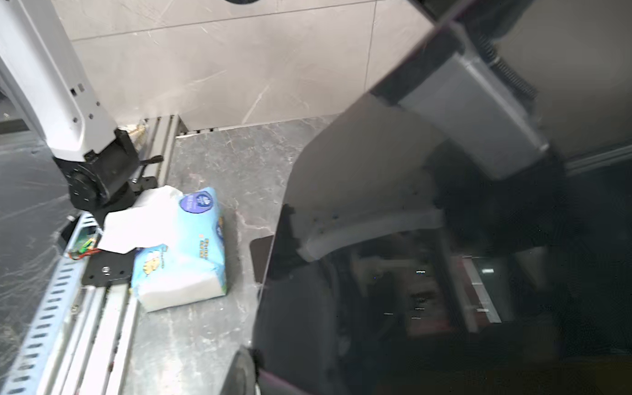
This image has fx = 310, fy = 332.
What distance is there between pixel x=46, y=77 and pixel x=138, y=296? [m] I'd say 0.233 metres.
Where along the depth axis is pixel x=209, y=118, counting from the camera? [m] Depth: 0.692 metres.
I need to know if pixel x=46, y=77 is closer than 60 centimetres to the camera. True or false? True
